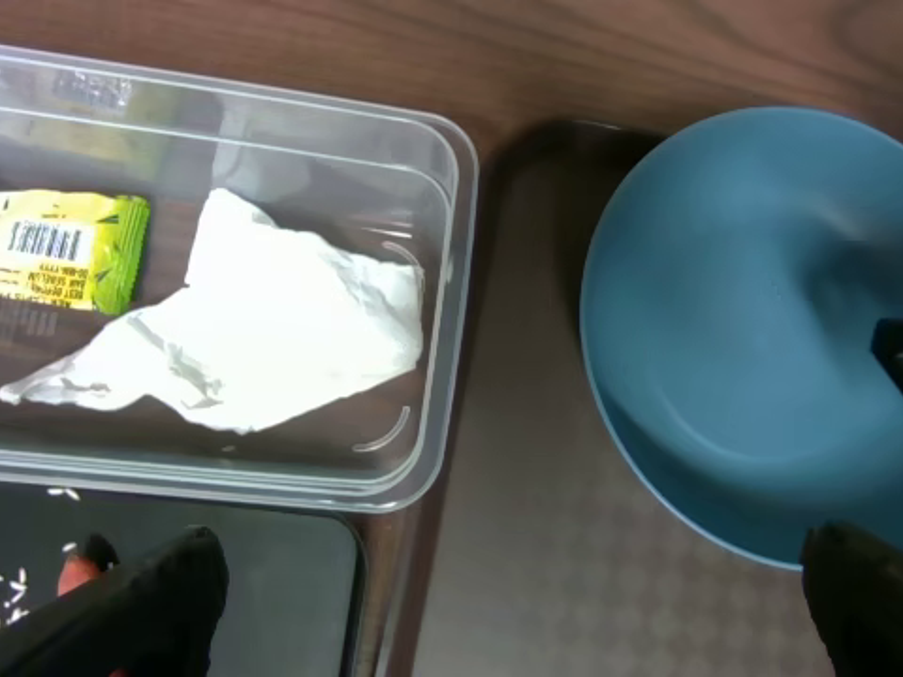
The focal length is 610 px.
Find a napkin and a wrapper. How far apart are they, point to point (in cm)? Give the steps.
Napkin: at (268, 309), depth ≈ 26.5 cm
Wrapper: at (40, 249), depth ≈ 25.5 cm
Difference in the image plane ≈ 9.6 cm
Depth difference = 26.5 − 25.5 = 1.0 cm
Total distance = √(difference in the image plane² + depth difference²) = √(9.6² + 1.0²) = 9.7 cm
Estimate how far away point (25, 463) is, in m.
0.252
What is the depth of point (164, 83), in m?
0.202
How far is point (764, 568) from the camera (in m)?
0.286
